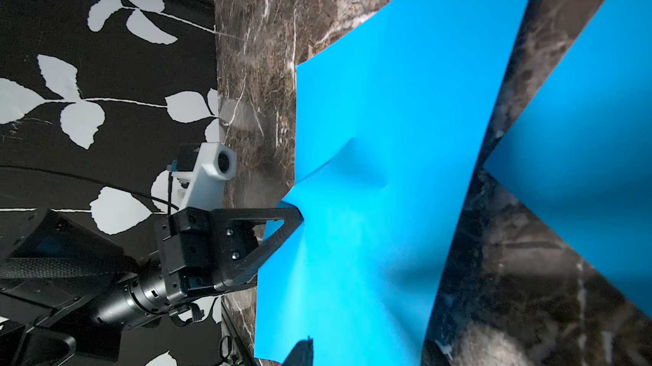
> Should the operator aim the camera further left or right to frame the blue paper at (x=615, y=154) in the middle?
Right
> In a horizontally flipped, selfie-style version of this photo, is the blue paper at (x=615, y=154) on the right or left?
Left
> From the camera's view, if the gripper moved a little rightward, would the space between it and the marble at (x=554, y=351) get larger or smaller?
Smaller
